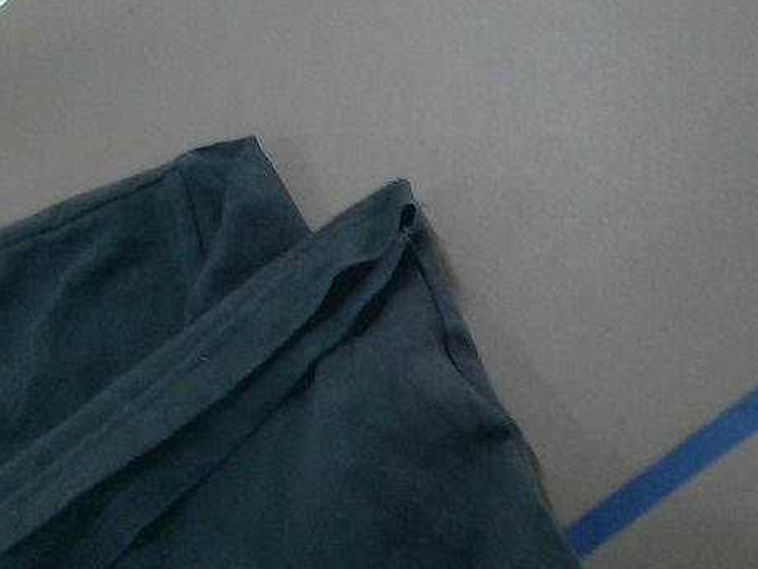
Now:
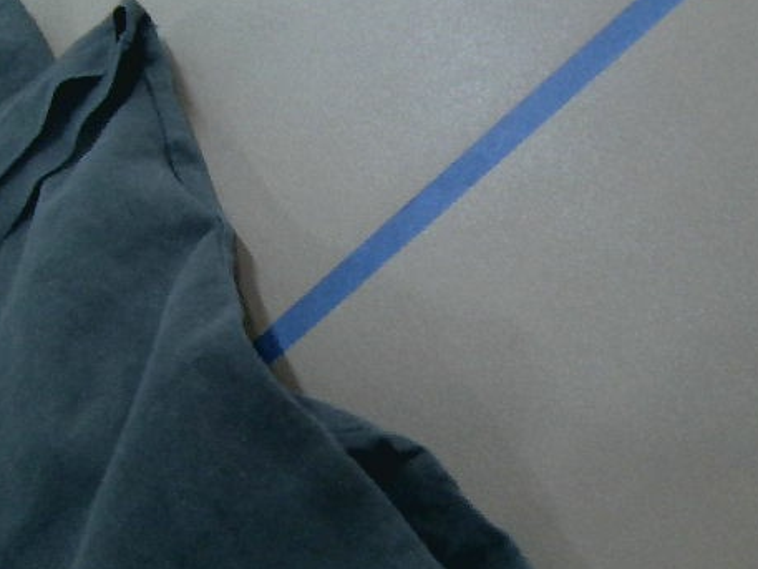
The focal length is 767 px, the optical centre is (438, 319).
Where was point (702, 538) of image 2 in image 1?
out of view
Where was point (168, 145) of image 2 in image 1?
[446, 334]
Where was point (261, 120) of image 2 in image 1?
[534, 309]
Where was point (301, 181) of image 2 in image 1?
[583, 381]
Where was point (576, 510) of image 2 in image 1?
out of view
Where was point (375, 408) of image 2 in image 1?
out of view
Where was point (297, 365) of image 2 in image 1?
out of view
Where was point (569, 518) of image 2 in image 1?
out of view
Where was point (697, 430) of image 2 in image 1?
out of view
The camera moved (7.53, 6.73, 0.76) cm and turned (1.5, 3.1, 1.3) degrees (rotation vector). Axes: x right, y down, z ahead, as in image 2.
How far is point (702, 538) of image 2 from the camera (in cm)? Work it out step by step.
Same point in image 1: out of view, so can't triangulate
Estimated depth ~ 16.7 cm
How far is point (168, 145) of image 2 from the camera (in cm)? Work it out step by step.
Same point in image 1: (446, 334)
Lens distortion: small
Corrected for the turn = (446, 334) rotated by (-1.5, -3.1, -1.3) degrees = (405, 354)
Shift in x = 405 - 168 = 237 px
Pixels from centre = 405 - 438 = -33 px
Depth = (focal length * move right - pixels from centre * move ahead) / shift = (767 * 7.53 - (-33) * 0.76) / 237 = (5775.51 - (-25.08)) / 237 = 5800.59 / 237 = 24.5 cm
